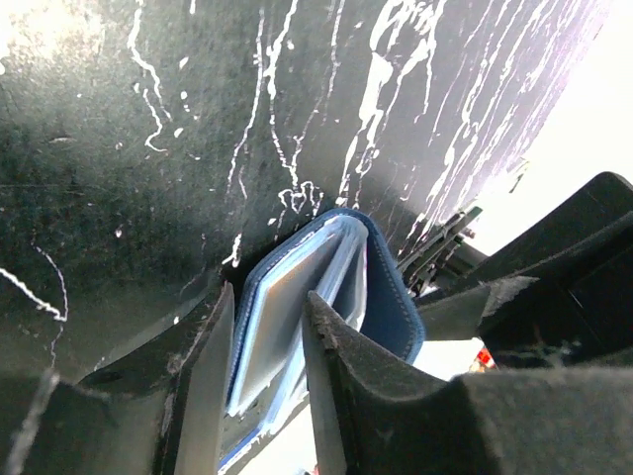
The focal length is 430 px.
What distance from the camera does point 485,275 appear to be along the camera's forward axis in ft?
0.64

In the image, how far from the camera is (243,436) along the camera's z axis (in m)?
0.30

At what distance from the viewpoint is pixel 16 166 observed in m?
0.07

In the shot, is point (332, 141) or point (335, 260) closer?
point (332, 141)

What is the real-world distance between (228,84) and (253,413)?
0.791ft

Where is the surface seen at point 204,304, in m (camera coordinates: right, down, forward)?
(-0.033, 0.019, 0.121)

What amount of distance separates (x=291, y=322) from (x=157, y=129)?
4.95 inches

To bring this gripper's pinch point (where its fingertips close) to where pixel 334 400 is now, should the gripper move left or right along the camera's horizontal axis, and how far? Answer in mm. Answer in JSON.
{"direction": "right", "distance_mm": 22}

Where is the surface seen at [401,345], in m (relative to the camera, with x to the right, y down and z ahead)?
(0.033, 0.044, 0.176)

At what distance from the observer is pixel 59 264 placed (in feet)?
0.31

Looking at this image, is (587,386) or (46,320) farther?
(46,320)

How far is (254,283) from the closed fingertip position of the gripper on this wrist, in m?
0.01

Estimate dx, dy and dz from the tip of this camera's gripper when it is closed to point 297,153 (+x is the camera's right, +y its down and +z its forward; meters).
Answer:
(0.011, -0.049, 0.003)

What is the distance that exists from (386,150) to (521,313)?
0.10 meters

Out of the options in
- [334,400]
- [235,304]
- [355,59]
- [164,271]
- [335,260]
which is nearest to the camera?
[334,400]

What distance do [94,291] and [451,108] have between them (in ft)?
0.74

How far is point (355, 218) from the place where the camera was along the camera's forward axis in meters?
0.20

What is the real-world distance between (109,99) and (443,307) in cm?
15.8

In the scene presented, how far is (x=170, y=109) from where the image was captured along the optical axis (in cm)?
9.6

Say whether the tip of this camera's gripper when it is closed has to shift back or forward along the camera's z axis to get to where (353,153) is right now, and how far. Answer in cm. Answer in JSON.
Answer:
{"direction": "forward", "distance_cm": 4.1}

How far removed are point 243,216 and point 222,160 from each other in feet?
0.09

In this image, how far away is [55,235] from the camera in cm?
8.8

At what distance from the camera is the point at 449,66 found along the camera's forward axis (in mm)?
222

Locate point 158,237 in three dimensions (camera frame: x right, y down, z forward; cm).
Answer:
(-4.4, 0.0, 11.6)

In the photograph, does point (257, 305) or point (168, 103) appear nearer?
point (168, 103)

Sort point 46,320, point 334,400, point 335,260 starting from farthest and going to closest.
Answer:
point 335,260, point 46,320, point 334,400

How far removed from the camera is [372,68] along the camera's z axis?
0.528 ft
